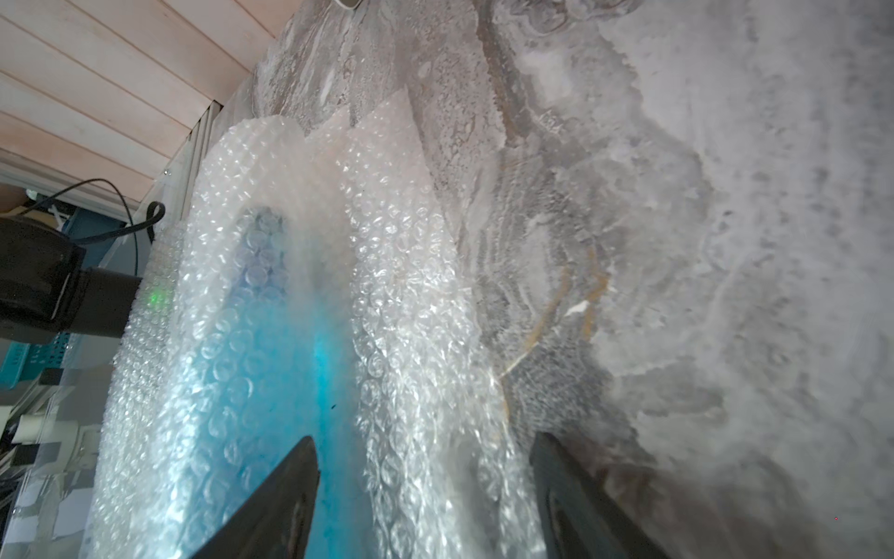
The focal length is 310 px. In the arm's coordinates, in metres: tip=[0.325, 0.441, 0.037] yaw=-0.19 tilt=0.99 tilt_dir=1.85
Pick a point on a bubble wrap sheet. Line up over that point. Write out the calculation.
Bubble wrap sheet: pixel (398, 406)
Going straight down, the gripper lands at: (466, 447)
Error right in the image ≈ -0.032 m
Error up in the image ≈ 0.012 m
Image right, in the arm's axes = (cos(yaw), sin(yaw)) = (cos(-0.19), sin(-0.19)) = (0.982, -0.189)
Image up, in the arm's axes = (-sin(yaw), cos(yaw)) = (0.189, 0.982)
Move = error right × image right + error up × image up = -0.032 × (0.982, -0.189) + 0.012 × (0.189, 0.982) = (-0.029, 0.018) m
Target = tip + move = (0.325, 0.441) + (-0.029, 0.018) = (0.296, 0.459) m
Distance to move = √((-0.029)² + 0.018²) = 0.034 m
Lined up to begin with (within 0.02 m)? 0.034 ≥ 0.02, so no
